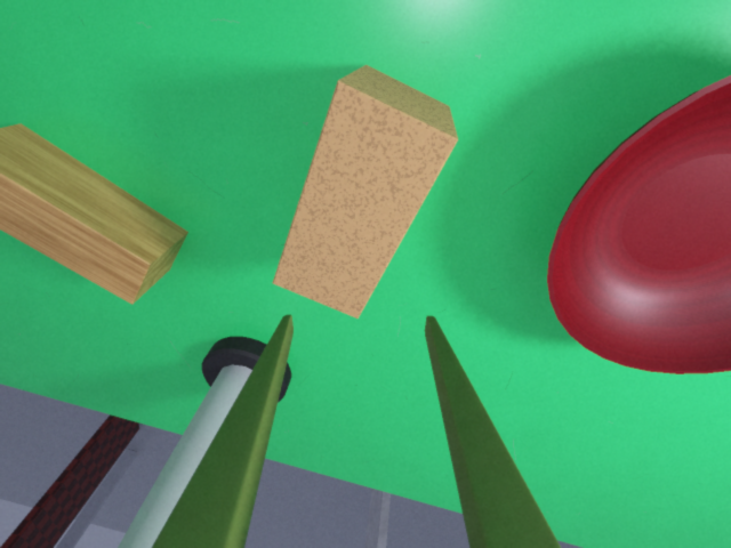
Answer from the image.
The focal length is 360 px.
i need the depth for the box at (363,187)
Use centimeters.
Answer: 16.4
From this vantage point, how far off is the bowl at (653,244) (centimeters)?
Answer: 23.6
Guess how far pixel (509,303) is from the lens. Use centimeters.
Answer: 28.4
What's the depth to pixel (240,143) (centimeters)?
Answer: 24.3
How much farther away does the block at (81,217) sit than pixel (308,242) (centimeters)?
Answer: 5.6
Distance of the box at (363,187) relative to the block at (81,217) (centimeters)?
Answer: 20.6
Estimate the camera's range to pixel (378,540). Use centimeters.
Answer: 170.3
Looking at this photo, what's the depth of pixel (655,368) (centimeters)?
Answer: 24.1
